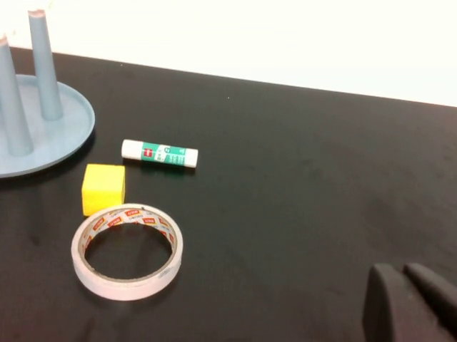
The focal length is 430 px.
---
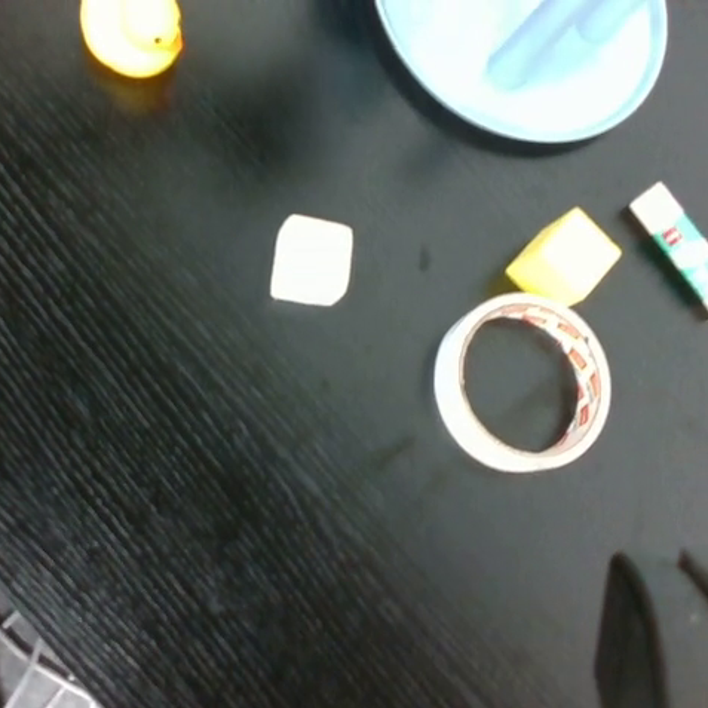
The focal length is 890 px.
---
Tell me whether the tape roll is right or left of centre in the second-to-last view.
Left
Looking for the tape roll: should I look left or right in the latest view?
Right
